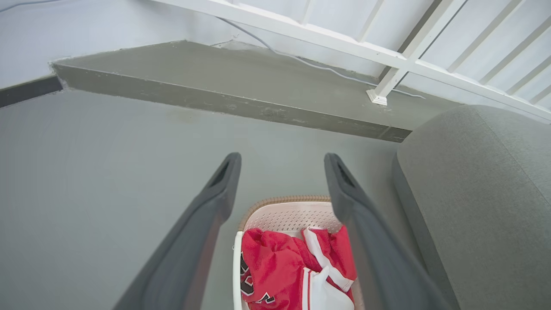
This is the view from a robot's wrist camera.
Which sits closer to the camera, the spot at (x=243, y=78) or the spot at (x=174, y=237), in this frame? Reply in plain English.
The nearer one is the spot at (x=174, y=237).
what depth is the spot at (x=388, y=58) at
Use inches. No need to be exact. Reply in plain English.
27 in or so.
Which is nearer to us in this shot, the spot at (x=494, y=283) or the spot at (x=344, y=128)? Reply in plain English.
It looks like the spot at (x=494, y=283) is nearer.
